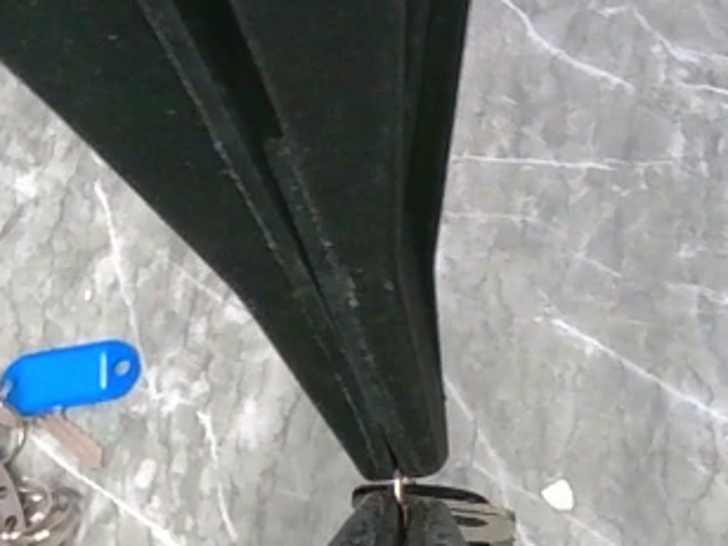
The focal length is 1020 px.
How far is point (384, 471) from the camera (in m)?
0.14
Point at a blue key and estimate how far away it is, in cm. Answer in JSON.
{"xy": [79, 374], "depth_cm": 34.4}
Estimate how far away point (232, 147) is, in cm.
9.9
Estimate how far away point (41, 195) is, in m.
0.38
